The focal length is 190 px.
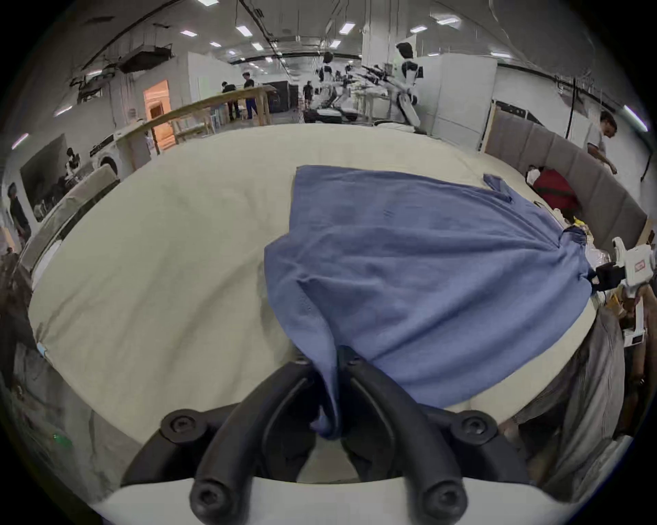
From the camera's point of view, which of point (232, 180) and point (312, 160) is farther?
point (312, 160)

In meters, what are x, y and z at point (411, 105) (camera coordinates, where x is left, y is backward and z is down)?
(-1.053, -1.787, -2.000)

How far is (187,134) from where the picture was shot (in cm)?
187.0

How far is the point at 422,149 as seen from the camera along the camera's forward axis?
53.6 cm

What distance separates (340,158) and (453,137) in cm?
309.5

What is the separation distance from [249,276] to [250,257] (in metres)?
0.022

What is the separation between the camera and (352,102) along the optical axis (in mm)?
3606

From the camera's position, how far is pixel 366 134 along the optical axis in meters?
0.645

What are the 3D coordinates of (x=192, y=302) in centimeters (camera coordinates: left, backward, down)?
(11.3, -13.5, 3.3)

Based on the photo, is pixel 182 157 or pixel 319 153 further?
pixel 182 157

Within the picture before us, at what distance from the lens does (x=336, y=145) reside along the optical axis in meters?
0.466

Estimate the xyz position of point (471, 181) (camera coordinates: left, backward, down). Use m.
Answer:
(-0.358, -0.376, -0.206)

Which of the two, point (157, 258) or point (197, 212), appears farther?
point (197, 212)

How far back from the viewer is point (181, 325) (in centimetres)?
12.0

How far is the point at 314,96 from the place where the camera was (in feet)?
9.241

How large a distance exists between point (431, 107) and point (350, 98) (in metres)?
2.166

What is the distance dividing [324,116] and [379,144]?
3.245 m

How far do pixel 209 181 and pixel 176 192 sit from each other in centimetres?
7.1

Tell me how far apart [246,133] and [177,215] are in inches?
27.98

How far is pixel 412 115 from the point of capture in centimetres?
188.2

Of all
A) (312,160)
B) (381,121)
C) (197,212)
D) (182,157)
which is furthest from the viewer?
(381,121)

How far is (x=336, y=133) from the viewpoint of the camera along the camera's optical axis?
2.010 feet

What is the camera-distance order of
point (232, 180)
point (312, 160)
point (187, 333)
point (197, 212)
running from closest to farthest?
point (187, 333), point (197, 212), point (232, 180), point (312, 160)
